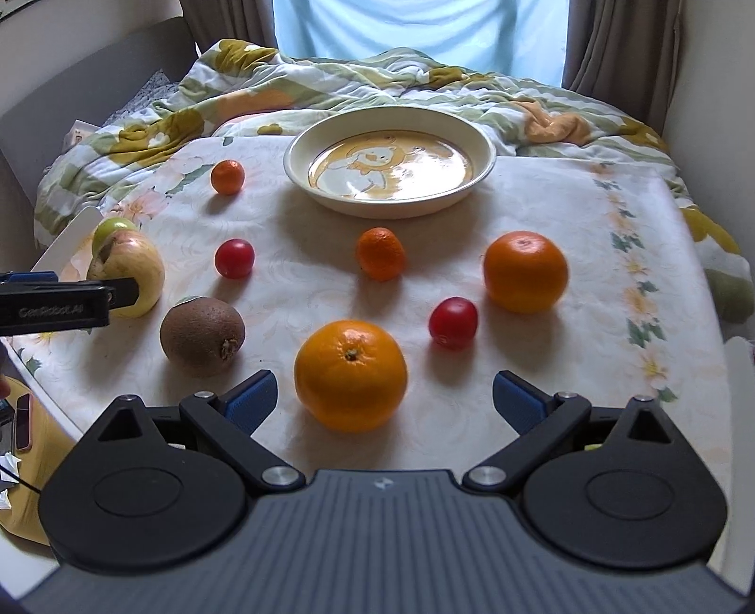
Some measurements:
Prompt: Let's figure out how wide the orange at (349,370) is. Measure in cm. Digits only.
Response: 5.6

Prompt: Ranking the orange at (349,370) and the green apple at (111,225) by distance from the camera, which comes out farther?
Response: green apple

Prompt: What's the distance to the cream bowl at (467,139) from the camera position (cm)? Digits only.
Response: 33.3

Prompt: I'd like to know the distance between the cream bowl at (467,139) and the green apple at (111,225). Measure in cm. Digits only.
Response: 36.0

